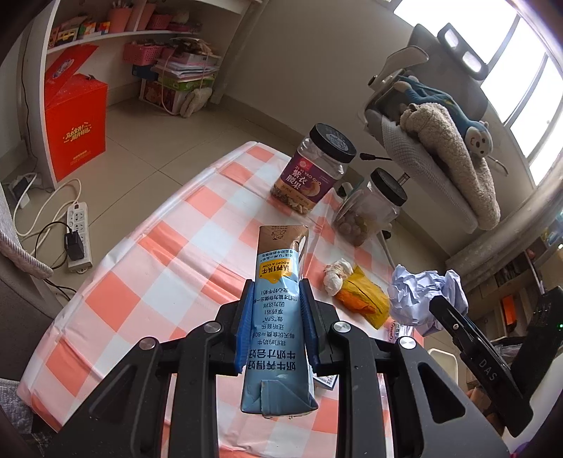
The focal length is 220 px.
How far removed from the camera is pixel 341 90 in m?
0.942

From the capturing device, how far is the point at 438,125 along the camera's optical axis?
0.361m

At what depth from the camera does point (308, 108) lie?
1.072 metres

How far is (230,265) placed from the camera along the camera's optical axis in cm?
31.0

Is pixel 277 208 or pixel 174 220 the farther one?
pixel 277 208

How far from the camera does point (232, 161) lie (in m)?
0.457

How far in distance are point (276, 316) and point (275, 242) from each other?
48mm

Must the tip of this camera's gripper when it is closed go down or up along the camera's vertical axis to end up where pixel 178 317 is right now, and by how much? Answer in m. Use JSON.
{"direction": "down", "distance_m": 0.068}

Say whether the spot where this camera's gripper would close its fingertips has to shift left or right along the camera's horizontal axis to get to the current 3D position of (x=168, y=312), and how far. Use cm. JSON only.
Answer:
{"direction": "left", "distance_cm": 13.3}

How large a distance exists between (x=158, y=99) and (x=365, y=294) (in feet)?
4.207

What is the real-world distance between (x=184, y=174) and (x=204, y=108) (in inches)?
25.51

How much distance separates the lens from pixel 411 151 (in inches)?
16.09

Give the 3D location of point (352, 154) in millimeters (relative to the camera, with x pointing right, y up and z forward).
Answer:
(132, 139, 348)

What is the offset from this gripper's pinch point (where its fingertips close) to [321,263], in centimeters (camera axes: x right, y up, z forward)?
(8.1, -2.1, 25.9)

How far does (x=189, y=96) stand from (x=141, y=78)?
1.099ft

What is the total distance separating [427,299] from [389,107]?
744mm

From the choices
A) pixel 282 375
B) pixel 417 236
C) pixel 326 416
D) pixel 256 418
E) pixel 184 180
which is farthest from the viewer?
pixel 417 236

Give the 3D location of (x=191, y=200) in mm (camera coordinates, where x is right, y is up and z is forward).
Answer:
(-145, 55, 345)

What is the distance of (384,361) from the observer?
6.3 centimetres

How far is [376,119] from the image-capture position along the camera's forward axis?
56.6 cm

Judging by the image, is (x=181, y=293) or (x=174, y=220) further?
(x=174, y=220)

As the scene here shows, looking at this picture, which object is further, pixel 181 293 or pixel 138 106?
pixel 138 106

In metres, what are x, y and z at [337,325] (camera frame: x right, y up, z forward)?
(0.023, -0.036, 0.077)

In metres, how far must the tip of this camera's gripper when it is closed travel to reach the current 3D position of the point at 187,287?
0.179

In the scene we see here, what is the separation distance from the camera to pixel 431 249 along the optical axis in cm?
134.9

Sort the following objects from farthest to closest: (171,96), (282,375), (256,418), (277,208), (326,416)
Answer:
1. (171,96)
2. (277,208)
3. (326,416)
4. (256,418)
5. (282,375)

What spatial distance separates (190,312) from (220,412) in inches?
5.18
